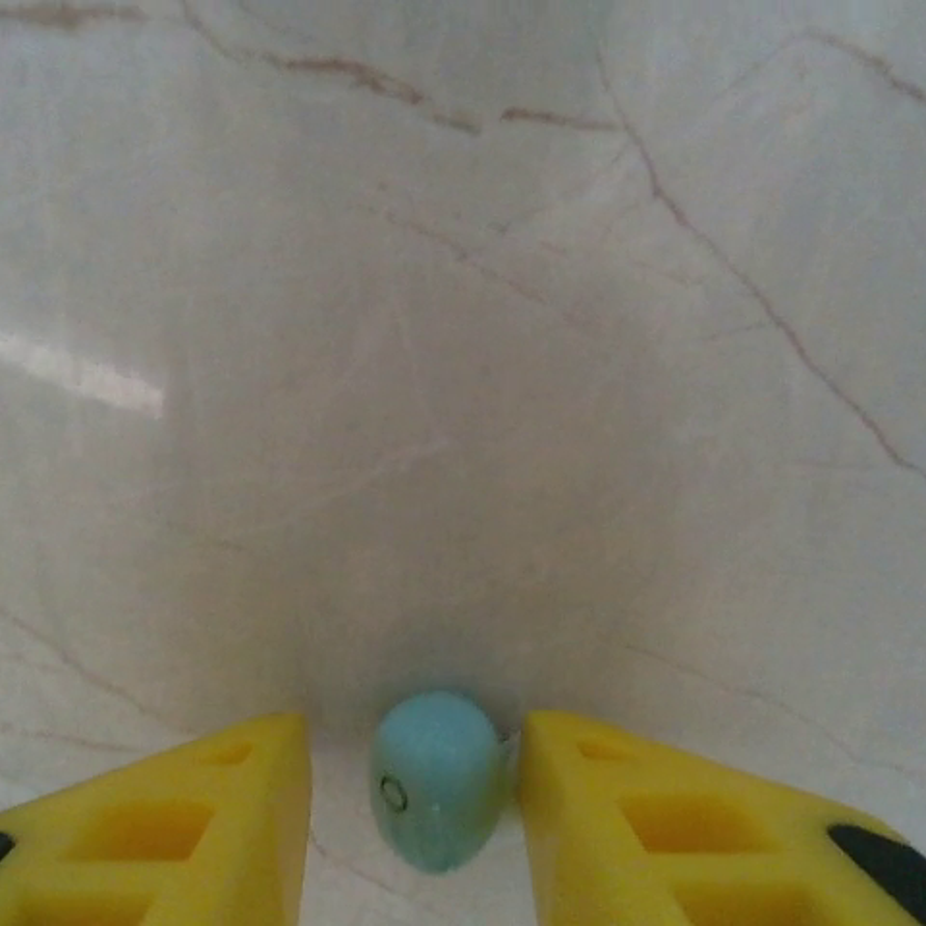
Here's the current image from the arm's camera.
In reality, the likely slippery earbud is 16 mm wide.
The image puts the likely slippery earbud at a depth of 83 mm.
